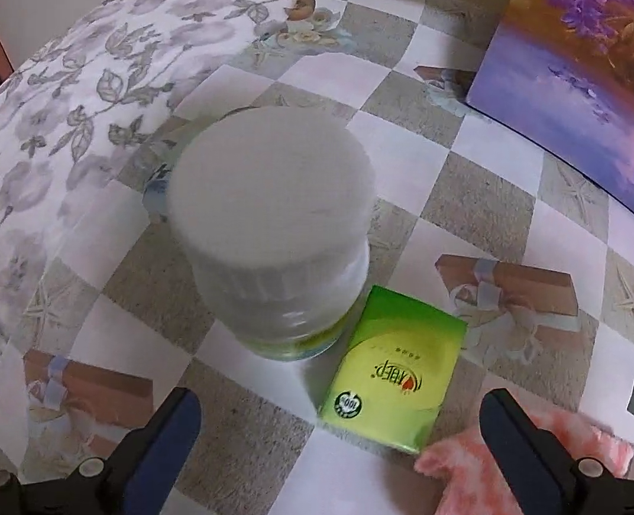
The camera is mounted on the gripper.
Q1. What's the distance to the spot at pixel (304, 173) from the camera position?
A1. 8.4 cm

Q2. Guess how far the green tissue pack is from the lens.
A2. 14.2 cm

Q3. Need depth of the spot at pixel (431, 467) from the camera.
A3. 12.4 cm

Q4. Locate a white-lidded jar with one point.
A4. (275, 229)

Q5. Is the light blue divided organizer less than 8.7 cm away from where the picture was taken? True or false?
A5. light blue divided organizer not found

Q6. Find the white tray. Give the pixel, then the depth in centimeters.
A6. white tray not found

